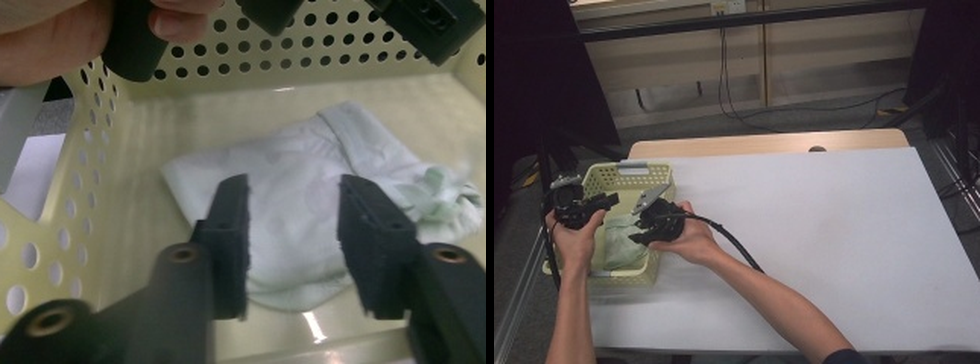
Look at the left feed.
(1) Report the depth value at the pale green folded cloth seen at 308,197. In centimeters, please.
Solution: ~16.4 cm
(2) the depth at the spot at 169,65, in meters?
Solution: ~0.230 m
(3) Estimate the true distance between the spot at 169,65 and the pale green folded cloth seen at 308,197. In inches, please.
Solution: ~5.4 in
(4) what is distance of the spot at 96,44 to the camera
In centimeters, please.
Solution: ~13.3 cm
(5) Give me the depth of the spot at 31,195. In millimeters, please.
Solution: ~206 mm
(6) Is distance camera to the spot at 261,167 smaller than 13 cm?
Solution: no
